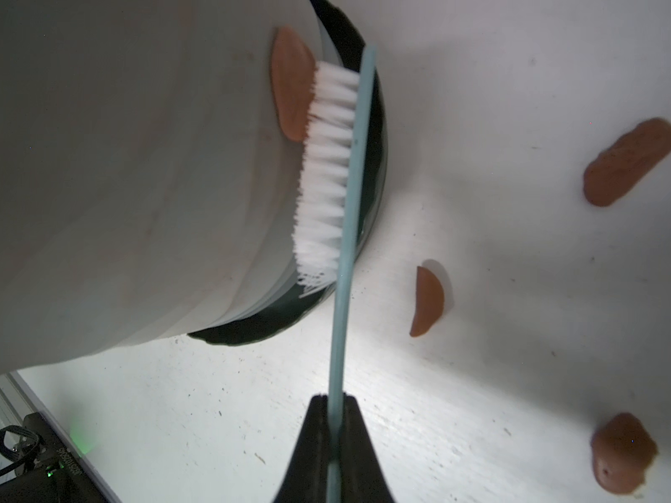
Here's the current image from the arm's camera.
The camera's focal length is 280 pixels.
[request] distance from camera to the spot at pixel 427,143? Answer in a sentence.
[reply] Along the camera's viewing axis, the spot at pixel 427,143 is 0.157 meters out.
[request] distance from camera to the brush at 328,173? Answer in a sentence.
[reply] Along the camera's viewing axis, the brush at 328,173 is 0.087 meters out.
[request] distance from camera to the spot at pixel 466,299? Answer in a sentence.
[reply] Along the camera's viewing axis, the spot at pixel 466,299 is 0.144 meters out.
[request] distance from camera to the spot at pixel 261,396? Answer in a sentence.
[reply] Along the camera's viewing axis, the spot at pixel 261,396 is 0.191 meters out.
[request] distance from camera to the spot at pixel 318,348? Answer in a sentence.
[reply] Along the camera's viewing axis, the spot at pixel 318,348 is 0.176 meters out.
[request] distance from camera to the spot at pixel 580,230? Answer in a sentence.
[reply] Along the camera's viewing axis, the spot at pixel 580,230 is 0.129 meters out.
